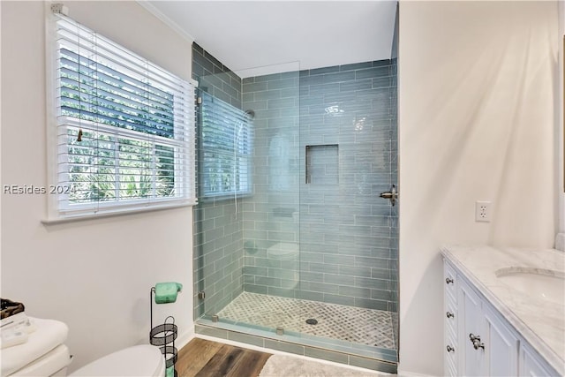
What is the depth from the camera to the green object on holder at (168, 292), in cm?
170.4
